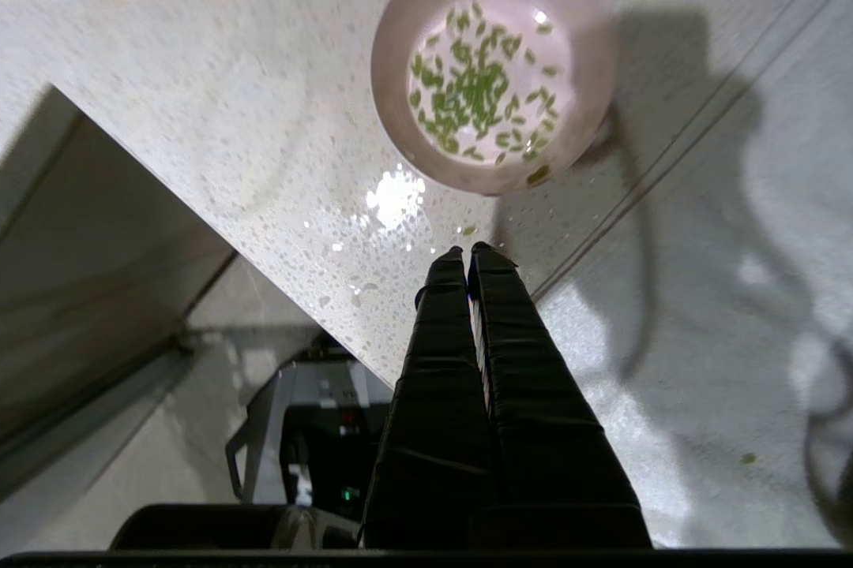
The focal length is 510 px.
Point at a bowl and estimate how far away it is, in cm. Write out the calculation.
Pixel: (551, 36)
Edges: (373, 97), (611, 97)
Size in pixels = 611 - 373 = 238 px
Real size: about 13.3 cm
Depth = focal length * real size / size in pixels = 510 * 13.3 / 238 = 28.5 cm
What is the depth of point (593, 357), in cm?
32.0
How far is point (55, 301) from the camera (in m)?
0.603
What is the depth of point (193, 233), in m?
0.846
